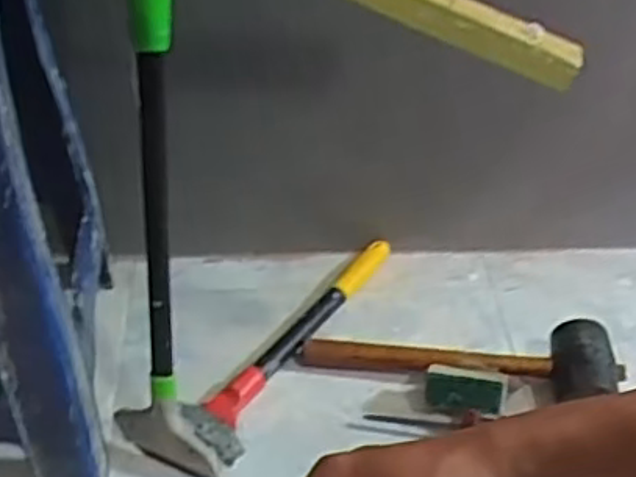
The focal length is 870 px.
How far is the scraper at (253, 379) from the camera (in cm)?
87.1
